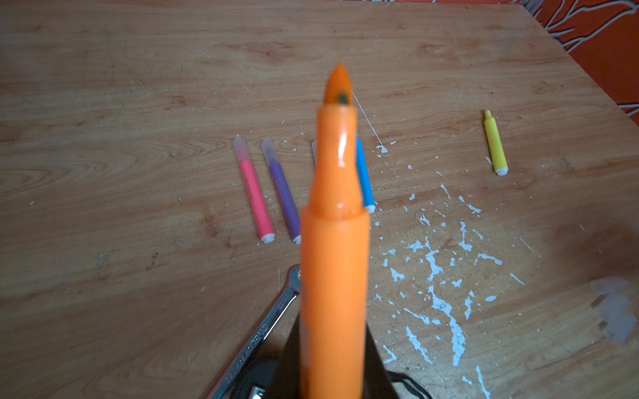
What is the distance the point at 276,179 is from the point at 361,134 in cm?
14.4

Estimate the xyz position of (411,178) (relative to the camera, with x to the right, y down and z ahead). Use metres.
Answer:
(0.120, -0.017, 0.312)

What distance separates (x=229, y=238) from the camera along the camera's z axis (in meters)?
0.25

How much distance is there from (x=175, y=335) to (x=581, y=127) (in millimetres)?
684

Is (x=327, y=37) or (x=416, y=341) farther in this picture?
(x=327, y=37)

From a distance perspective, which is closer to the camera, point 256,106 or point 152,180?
point 152,180

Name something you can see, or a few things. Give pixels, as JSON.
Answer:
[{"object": "orange pen", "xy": [333, 241]}]

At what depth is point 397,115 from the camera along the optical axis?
1.180 feet

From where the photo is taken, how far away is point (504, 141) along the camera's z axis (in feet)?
1.21

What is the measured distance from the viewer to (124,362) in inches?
7.59

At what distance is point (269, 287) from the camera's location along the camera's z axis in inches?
9.12

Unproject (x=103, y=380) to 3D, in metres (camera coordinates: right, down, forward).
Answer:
(-0.184, 0.146, 0.186)

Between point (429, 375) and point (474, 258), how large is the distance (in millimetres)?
136

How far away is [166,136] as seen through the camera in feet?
0.95

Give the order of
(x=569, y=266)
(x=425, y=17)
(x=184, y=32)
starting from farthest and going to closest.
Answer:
(x=425, y=17), (x=184, y=32), (x=569, y=266)

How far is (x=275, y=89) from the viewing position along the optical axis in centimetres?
34.8

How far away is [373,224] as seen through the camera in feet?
0.91

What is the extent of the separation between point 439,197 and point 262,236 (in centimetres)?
23.5
